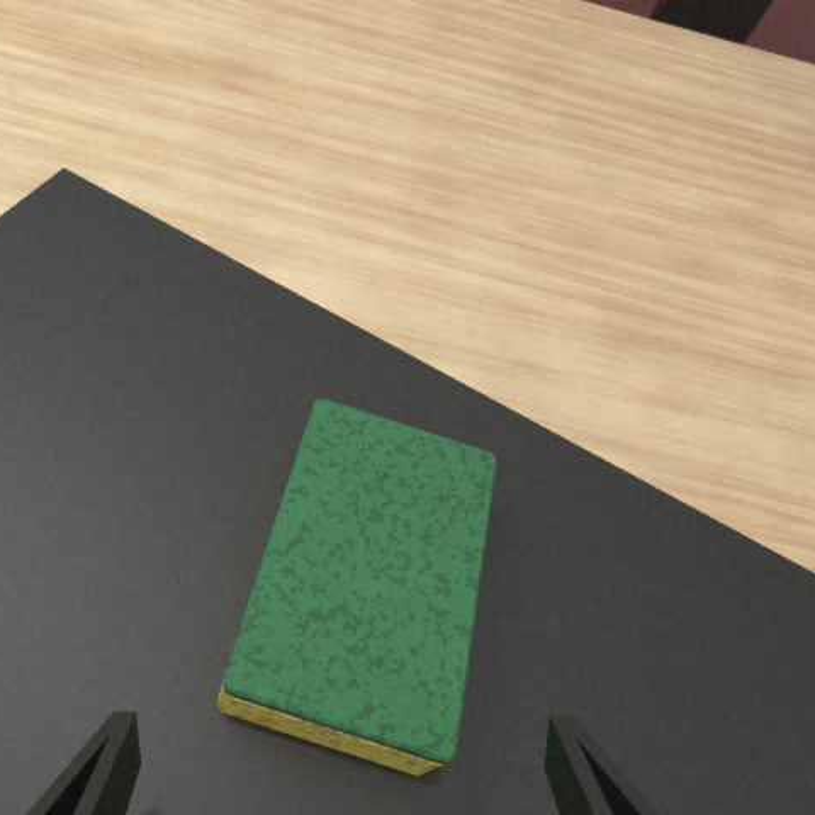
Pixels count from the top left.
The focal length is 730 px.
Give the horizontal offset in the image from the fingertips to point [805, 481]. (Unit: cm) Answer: Maybe 21.0cm right.
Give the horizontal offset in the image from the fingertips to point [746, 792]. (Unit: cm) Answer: Maybe 13.9cm right.
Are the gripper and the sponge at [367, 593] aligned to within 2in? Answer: yes
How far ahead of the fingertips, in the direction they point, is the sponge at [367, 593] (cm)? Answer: 8.5cm ahead.
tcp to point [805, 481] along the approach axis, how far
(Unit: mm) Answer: That'd be 193mm.
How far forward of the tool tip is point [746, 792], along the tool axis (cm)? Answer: 8.6cm or so.
